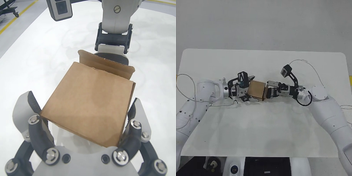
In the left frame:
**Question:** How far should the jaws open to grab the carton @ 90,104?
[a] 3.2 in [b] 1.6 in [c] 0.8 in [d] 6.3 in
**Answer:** a

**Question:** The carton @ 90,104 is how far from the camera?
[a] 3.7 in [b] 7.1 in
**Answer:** a

